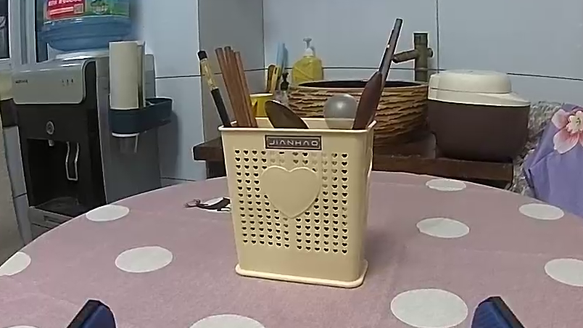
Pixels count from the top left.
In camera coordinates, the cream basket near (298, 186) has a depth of 41.3 cm.
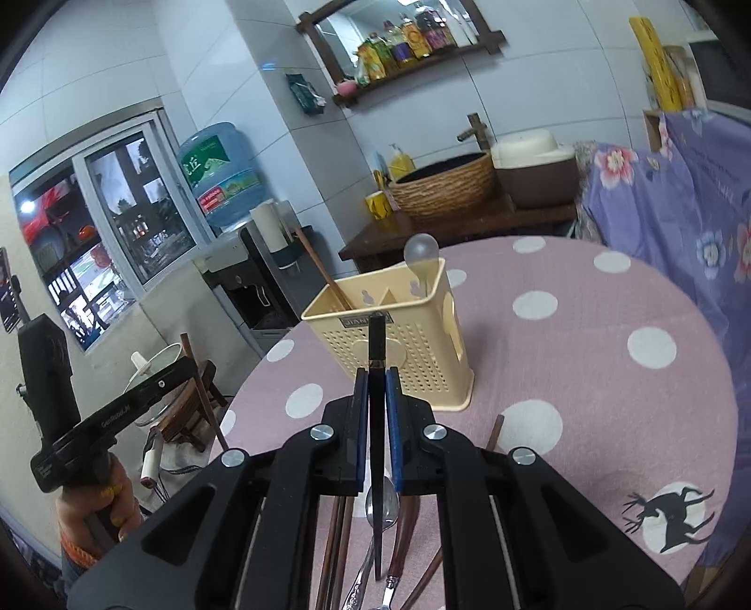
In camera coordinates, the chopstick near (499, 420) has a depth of 26.1 cm.
